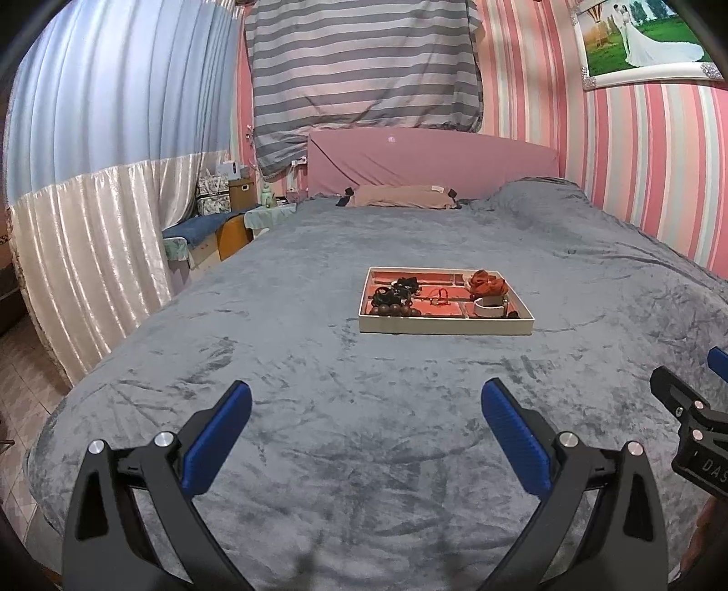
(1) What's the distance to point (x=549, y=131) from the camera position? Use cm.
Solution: 165.2
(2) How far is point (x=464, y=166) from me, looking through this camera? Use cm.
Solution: 181.0
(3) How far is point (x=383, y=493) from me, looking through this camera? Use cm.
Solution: 23.5
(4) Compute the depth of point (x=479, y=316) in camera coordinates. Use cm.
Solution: 53.3
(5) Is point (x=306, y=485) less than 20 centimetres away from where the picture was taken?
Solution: No.
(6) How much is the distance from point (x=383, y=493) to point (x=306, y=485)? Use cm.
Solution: 8.1
